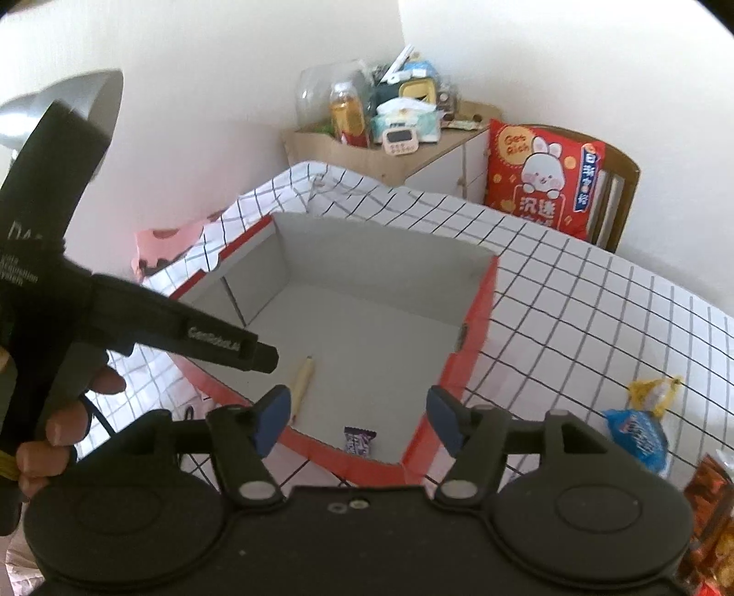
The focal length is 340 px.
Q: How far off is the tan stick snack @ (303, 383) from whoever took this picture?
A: 33.5 centimeters
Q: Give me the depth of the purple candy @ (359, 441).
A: 27.7 centimeters
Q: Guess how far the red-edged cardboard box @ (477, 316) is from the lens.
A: 25.4 centimeters
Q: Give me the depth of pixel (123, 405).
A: 34.2 centimeters
